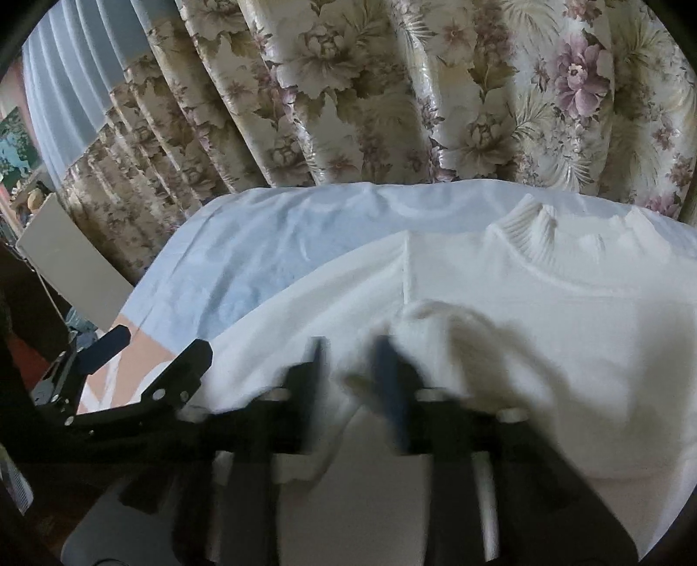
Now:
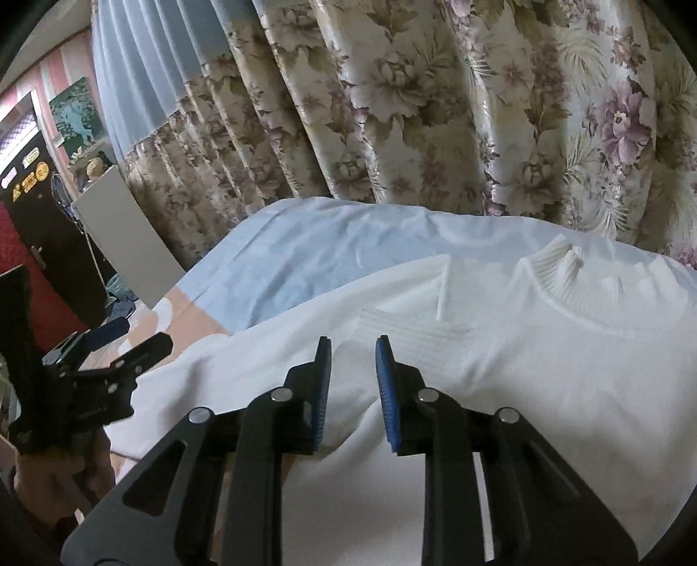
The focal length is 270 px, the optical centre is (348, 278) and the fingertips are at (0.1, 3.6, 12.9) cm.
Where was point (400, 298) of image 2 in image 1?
[358, 290]
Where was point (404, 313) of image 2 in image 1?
[366, 307]
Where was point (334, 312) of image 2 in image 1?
[285, 318]
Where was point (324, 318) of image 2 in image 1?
[276, 326]
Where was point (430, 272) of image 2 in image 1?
[388, 254]
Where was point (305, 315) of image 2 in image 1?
[255, 326]
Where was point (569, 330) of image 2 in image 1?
[553, 297]
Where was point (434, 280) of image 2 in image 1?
[394, 262]
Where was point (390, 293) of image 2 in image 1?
[346, 286]
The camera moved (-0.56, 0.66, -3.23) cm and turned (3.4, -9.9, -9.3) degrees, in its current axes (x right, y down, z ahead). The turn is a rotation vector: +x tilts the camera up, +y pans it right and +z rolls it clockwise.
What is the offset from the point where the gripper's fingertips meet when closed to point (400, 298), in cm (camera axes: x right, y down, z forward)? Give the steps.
In image 1: (358, 290)
Lens distortion: small
Without the rotation = (358, 290) rotated by (-3.4, 9.9, 9.3) degrees = (402, 312)
Disparity in y = 312 - 298 = 14 px
Pixels from centre = 312 - 278 = 34 px
Depth = (focal length * move down - pixels from centre * move ahead) / disparity = (270 * 0.66 - 34 * (-3.23)) / 14 = (178.2 - (-109.82)) / 14 = 288.02 / 14 = 20.6 cm
Right of the camera = (x - centre x) * depth / focal length = (400 - 348) * 20.6 / 270 = 4.0 cm
Down from the camera = (y - centre y) * depth / focal length = (298 - 278) * 20.6 / 270 = 1.5 cm
From the fingertips = (right, down, depth) - fingertips = (4.0, 1.5, 20.6) - (0.1, 3.6, 12.9) = (3.9, -2.1, 7.7) cm
Between the fingers? no
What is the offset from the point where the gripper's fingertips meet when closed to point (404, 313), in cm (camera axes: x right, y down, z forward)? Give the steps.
In image 1: (366, 307)
Lens distortion: small
Without the rotation = (366, 307) rotated by (-3.4, 9.9, 9.3) degrees = (408, 331)
Disparity in y = 331 - 313 = 18 px
Pixels from centre = 331 - 278 = 53 px
Depth = (focal length * move down - pixels from centre * move ahead) / disparity = (270 * 0.66 - 53 * (-3.23)) / 18 = (178.2 - (-171.19)) / 18 = 349.39 / 18 = 19.4 cm
Right of the camera = (x - centre x) * depth / focal length = (404 - 348) * 19.4 / 270 = 4.0 cm
Down from the camera = (y - centre y) * depth / focal length = (313 - 278) * 19.4 / 270 = 2.5 cm
From the fingertips = (right, down, depth) - fingertips = (4.0, 2.5, 19.4) - (0.1, 3.6, 12.9) = (3.9, -1.1, 6.5) cm
Between the fingers? no
